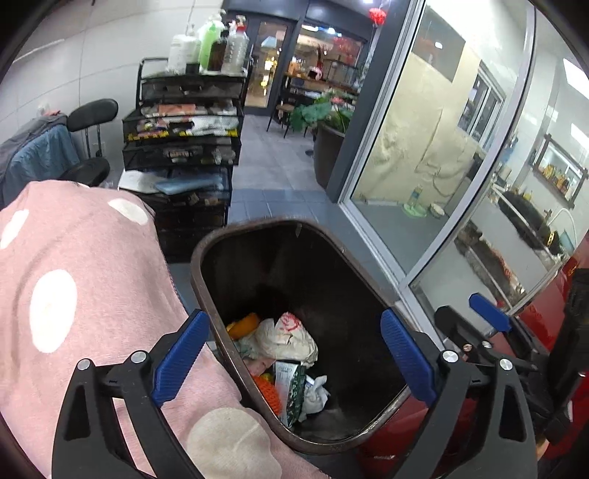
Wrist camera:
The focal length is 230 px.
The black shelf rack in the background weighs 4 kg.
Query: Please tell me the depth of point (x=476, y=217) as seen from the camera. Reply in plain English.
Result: The depth of point (x=476, y=217) is 77.1cm.
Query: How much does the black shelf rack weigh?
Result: The black shelf rack weighs 4 kg.
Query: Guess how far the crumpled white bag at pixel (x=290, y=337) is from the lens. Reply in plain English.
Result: Along the camera's viewing axis, the crumpled white bag at pixel (x=290, y=337) is 42.5cm out.
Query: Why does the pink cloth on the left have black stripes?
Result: The pink cloth doesn't have black stripes; it has pale, whitish dots.
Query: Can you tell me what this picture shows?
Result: A gripper with blue pads reaches over a dark bin with some trash in it, beside a pink polka-dot cloth, with a black shelf rack and glass panels behind.
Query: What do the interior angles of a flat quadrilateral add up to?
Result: They add up to 360 degrees.
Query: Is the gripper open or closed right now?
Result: The gripper is open, with a wide gap between its blue-padded fingers.
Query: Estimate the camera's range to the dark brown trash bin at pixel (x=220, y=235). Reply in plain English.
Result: Looking through the camera, the dark brown trash bin at pixel (x=220, y=235) is about 28.6cm away.
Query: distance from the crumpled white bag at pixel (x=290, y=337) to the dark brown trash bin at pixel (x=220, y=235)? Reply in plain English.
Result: A string stretched from the crumpled white bag at pixel (x=290, y=337) to the dark brown trash bin at pixel (x=220, y=235) would measure 25.5cm.
